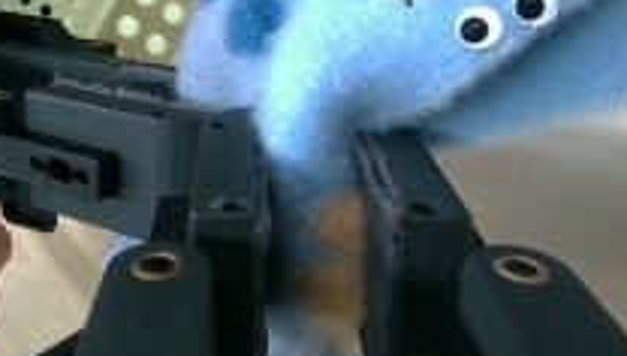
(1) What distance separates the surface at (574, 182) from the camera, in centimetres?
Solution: 19.6
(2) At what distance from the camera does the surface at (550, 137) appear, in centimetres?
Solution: 20.4
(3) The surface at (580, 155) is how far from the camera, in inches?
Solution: 7.8
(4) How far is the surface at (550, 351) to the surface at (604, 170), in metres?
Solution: 0.152
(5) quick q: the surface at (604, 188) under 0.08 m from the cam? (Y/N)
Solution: N.
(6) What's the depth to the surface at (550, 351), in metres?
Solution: 0.053
